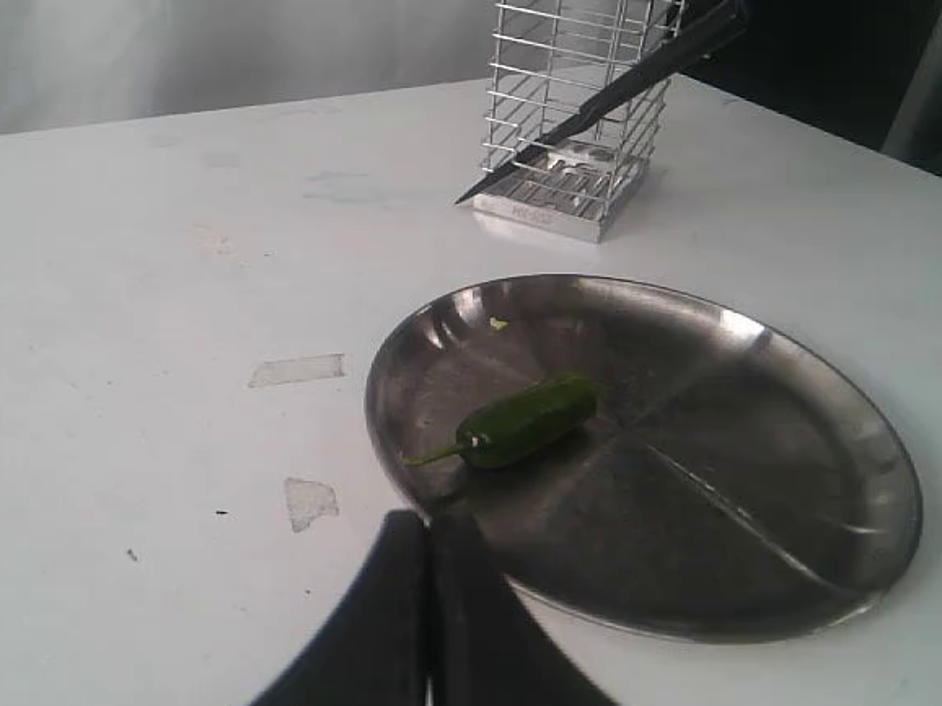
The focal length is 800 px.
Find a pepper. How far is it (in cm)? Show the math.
Pixel: (525, 419)
Opposite edges: (431, 464), (593, 395)
Size in pixels = sqrt((593 - 431)^2 + (464 - 395)^2) = 176 px
Physical size ≈ 8.4 cm
Distance from the camera = focal length * physical size / size in pixels = 800 * 8.4 / 176 = 38.2 cm
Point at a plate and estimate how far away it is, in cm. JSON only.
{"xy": [745, 488], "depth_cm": 36.5}
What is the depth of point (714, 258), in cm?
57.1
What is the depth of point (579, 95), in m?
0.867
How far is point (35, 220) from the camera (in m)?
0.534
